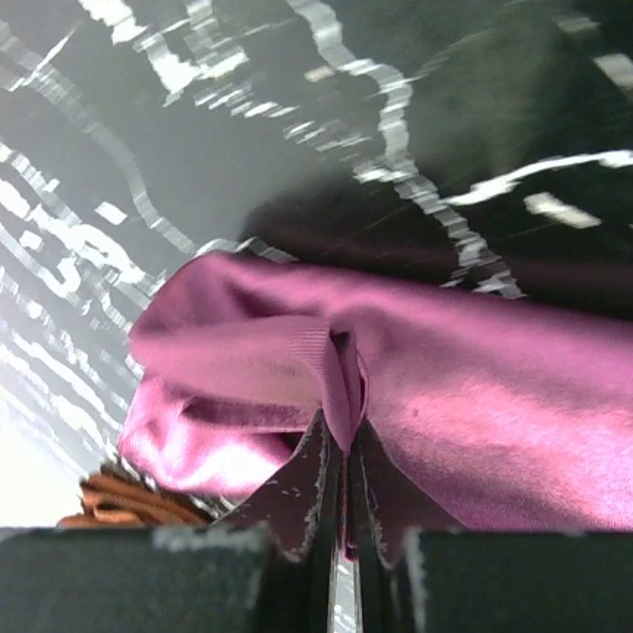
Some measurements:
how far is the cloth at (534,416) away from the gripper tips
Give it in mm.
51
